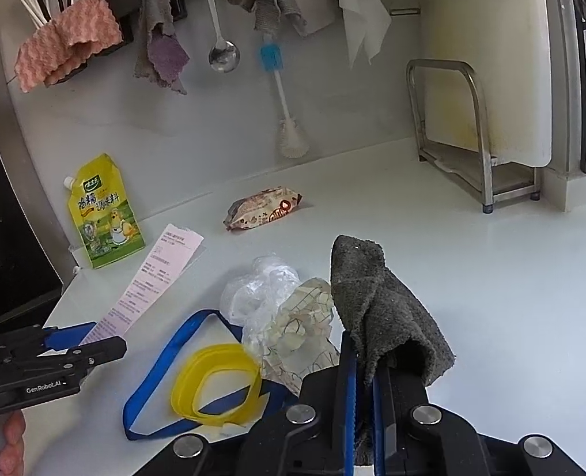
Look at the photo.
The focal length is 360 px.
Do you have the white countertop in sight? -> Yes.
